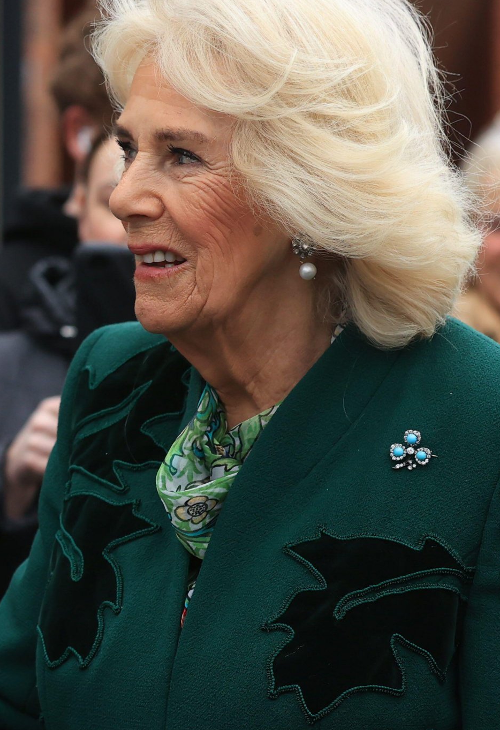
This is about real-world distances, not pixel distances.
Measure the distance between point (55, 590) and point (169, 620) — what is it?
322 mm

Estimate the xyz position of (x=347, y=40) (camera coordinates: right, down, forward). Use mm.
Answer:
(148, -495, 3744)

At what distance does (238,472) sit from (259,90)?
1.95 feet

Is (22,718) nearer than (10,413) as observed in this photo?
Yes

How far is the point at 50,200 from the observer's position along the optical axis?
277 inches

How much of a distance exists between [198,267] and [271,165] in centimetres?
19

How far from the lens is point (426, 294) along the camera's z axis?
3812mm

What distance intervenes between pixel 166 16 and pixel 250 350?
0.54m

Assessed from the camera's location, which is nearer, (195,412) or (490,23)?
(195,412)

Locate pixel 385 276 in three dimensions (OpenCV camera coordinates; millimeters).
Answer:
(210, -138, 3824)

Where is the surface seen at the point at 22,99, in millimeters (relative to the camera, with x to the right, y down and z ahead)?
(-1292, -1505, 13942)

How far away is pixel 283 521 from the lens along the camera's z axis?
3.65 meters

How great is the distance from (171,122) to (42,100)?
1043cm

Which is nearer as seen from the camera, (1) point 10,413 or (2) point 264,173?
(2) point 264,173

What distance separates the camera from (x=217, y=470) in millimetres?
3916

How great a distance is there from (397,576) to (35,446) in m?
1.80

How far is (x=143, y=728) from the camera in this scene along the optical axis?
359 centimetres

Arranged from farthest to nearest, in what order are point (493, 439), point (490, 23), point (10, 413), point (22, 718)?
point (490, 23), point (10, 413), point (22, 718), point (493, 439)

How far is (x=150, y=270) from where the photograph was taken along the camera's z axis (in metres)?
3.76

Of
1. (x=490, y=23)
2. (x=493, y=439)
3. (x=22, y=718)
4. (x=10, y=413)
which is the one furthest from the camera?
(x=490, y=23)

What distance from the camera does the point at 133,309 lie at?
560cm

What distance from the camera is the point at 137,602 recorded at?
3.76m

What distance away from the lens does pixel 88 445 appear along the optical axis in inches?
164
